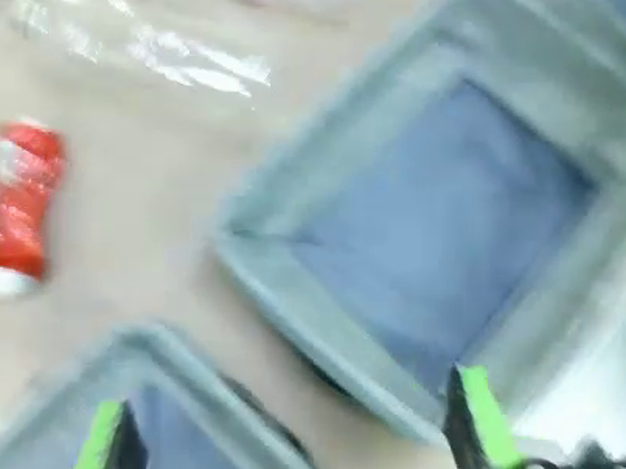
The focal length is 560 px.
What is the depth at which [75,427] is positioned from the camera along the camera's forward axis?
36.4 cm

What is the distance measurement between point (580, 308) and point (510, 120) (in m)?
0.181

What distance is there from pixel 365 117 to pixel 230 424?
0.251 metres

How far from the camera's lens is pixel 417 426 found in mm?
301

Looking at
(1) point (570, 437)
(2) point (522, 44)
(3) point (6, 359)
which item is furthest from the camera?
(1) point (570, 437)

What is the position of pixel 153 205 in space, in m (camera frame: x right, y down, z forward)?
(-0.121, -0.022, 0.415)

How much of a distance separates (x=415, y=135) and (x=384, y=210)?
2.74 inches

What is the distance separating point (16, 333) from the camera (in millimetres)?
381

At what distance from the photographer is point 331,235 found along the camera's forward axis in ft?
1.375

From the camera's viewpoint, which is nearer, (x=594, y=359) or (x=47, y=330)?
(x=47, y=330)

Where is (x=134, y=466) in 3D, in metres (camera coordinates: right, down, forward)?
(-0.044, 0.058, 0.126)

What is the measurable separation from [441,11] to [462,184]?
0.137 meters

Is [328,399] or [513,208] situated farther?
[513,208]

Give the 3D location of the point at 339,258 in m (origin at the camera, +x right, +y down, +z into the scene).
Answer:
(0.020, 0.018, 0.415)

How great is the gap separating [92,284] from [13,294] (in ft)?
0.217

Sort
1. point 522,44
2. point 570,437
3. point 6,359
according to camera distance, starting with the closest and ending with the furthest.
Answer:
point 6,359
point 522,44
point 570,437

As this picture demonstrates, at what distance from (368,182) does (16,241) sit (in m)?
0.265

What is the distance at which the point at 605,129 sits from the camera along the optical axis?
16.49 inches

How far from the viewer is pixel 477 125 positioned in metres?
0.455

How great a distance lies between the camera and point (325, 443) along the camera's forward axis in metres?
0.390

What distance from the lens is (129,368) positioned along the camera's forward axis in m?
0.379

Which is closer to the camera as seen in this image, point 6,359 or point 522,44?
point 6,359

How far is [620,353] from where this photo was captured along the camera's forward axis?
0.581 m
